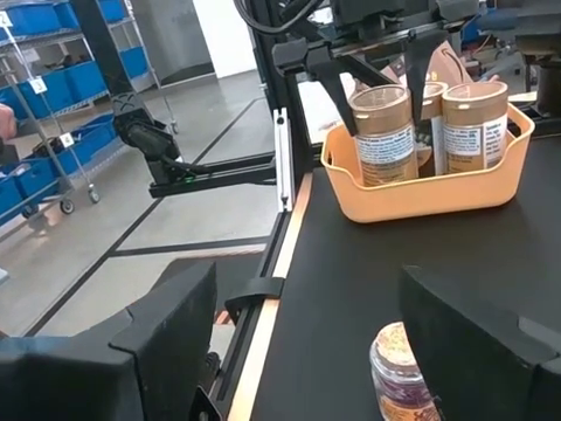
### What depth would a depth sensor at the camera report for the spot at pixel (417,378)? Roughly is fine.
20 cm

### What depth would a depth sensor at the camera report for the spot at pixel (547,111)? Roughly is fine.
49 cm

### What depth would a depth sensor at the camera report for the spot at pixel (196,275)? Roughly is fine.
9 cm

